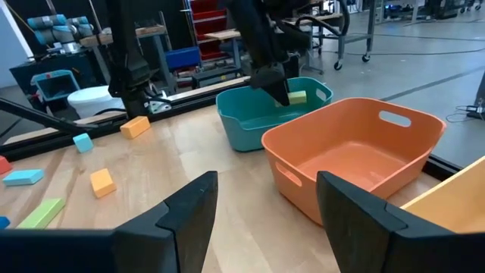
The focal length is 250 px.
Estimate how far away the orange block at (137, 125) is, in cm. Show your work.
Physical size ≈ 6.8 cm
Edges: (122, 135), (148, 119)
Size in the image = √((148 − 122)² + (135 − 119)²) = 31 px
Distance = focal length × physical size ÷ size in the image = 250 × 6.8 ÷ 31 = 54.8 cm
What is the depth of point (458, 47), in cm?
366.1
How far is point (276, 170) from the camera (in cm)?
30.7
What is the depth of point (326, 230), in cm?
9.6
